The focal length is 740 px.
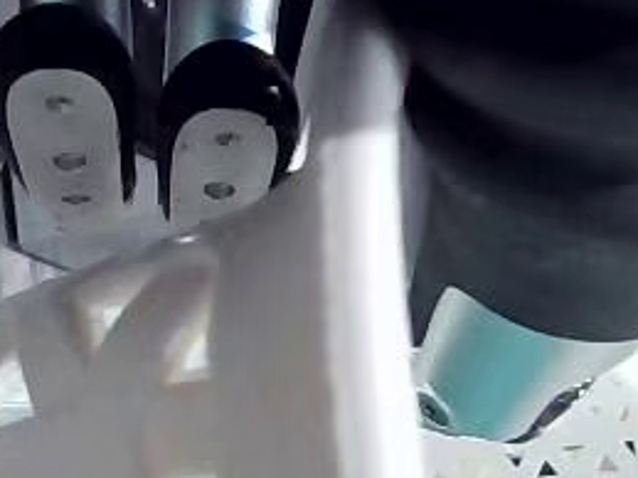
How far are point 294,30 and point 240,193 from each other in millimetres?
25

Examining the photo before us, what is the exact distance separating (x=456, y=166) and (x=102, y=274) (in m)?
0.04

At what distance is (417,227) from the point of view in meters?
0.08

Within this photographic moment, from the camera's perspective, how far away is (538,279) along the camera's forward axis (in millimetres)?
81

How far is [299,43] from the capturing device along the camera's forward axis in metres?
0.10

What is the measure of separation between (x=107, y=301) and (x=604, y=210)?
5.0 centimetres

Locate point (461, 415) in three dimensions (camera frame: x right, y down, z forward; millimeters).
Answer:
(21, 27, 114)

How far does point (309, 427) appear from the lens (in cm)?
5.9

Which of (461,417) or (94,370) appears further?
(461,417)

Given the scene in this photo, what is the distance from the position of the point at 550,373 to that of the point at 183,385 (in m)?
0.05

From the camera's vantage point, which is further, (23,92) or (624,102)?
(23,92)

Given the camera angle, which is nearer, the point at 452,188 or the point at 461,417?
the point at 452,188

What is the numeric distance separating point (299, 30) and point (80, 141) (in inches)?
1.39

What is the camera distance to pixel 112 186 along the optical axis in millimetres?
116

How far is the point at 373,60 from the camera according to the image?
2.64 inches

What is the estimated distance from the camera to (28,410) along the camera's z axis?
0.08 m

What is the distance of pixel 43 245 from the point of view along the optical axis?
5.69 inches

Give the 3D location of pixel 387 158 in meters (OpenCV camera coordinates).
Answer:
(0.006, -0.007, 0.066)

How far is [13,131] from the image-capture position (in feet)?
0.33

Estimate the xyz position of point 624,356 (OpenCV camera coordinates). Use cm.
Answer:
(3.6, 1.4, 9.3)
